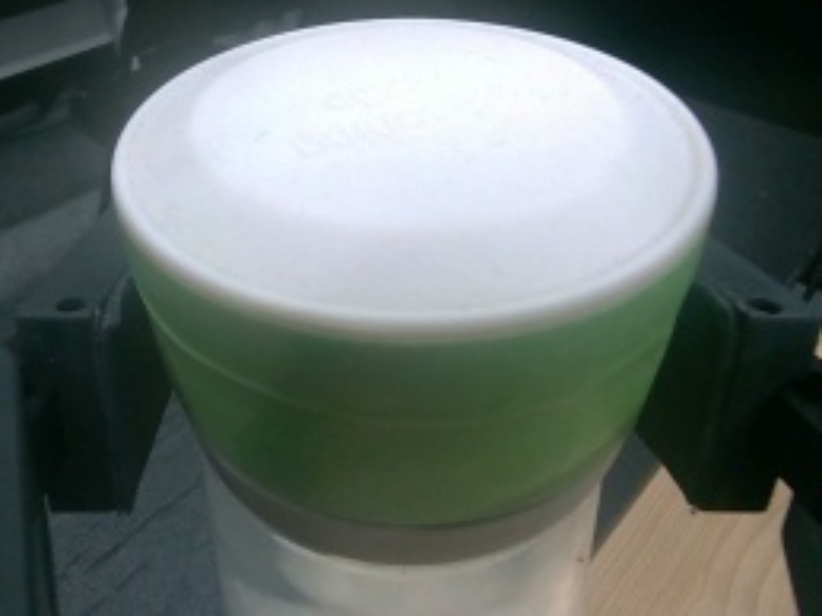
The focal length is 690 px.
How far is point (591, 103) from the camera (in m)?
0.08
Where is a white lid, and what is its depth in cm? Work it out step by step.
Location: (417, 179)
Edge pixels: (115, 179), (715, 179)
Span in pixels = 715 - 115 = 600 px
Actual span ≈ 6.2 cm
Depth = focal length · actual span / span in pixels = 690 · 6.2 / 600 = 7.1 cm
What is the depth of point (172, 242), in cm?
6.6
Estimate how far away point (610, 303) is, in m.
0.06
